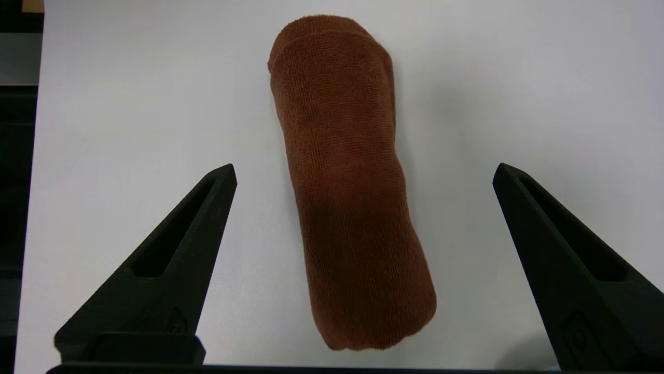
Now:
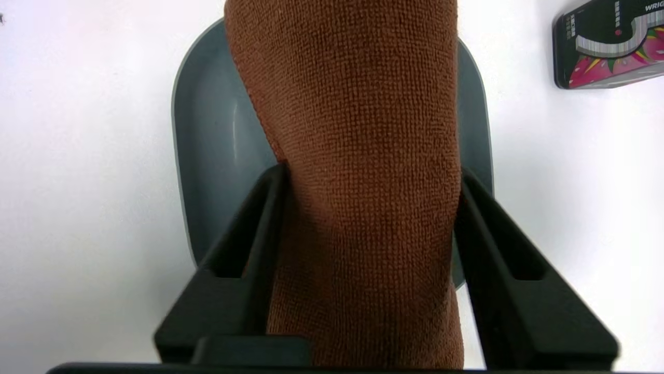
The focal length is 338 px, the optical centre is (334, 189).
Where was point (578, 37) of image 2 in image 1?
out of view
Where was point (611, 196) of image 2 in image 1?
out of view
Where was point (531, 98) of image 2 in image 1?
out of view
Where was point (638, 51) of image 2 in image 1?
out of view
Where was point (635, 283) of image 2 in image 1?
out of view
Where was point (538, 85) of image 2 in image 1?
out of view
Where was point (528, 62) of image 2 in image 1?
out of view
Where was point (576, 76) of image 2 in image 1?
out of view
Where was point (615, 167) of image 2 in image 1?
out of view
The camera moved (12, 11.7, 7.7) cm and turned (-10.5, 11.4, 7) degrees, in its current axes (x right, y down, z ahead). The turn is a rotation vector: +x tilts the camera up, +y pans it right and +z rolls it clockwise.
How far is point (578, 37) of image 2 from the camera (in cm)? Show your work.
Match in image 1: out of view, so can't triangulate
Depth: about 18.3 cm
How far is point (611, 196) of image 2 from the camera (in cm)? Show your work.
Match in image 1: out of view, so can't triangulate
Depth: about 21.6 cm
